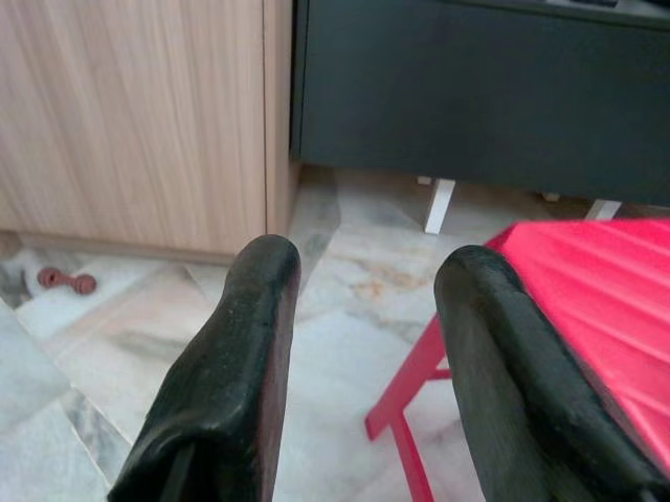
Tell me if the point at 35,64 is beyond 45 inches from the camera. Write 1 for yes and 0 for no.
Answer:
0
I want to know how far the point at 36,47 is from the camera. Report lengths in inches. Just the number.
Answer:
22.8
What's the camera's distance to the point at 108,445? Report lengths in inches. Just the number.
Answer:
24.8
What is the Euclidean distance between the point at 108,445 and the point at 35,64? Report lengths in inches. Just the number.
Answer:
22.2
What distance is the point at 4,288 from the camera at? Report lengths in inches. Just the number.
Answer:
32.3
If I'm looking through this camera, how far away is the point at 146,373? Report lengths in inches. Just the number.
Answer:
28.4
Using depth, how far is the point at 160,43 from the point at 44,475? Report lengths in inches. Just the number.
Answer:
24.5
